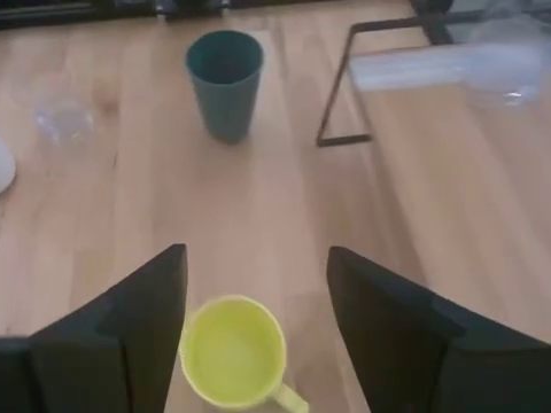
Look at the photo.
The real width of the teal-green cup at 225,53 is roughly 7.0 cm.
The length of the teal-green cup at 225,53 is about 12.9 cm.
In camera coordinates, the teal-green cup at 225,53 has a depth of 44.2 cm.
